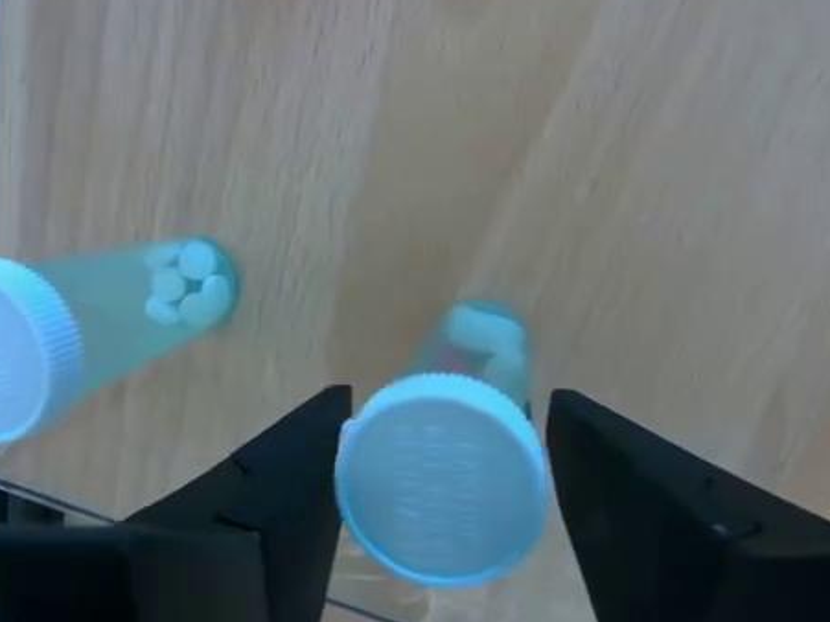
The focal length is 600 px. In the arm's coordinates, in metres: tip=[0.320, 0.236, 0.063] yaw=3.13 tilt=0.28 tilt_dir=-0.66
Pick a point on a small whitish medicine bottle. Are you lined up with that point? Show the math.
Small whitish medicine bottle: pixel (19, 335)
Spot straight below the gripper: (454, 416)
Error right in the picture: about -0.054 m
Error up in the picture: about 0.020 m
Picture right, in the arm's axes = (cos(yaw), sin(yaw)) = (cos(3.13), sin(3.13)) = (-1.000, 0.012)
Picture up, in the arm's axes = (-sin(yaw), cos(yaw)) = (-0.012, -1.000)
Move = error right * picture right + error up * picture up = -0.054 * (-1.000, 0.012) + 0.020 * (-0.012, -1.000) = (0.054, -0.021) m
New position = tip + move = (0.320, 0.236) + (0.054, -0.021) = (0.374, 0.215) m
Length of the move = sqrt(0.054^2 + (-0.021)^2) = 0.058 m
Lined up (within 0.02 m)? 0.058 >= 0.02, so no
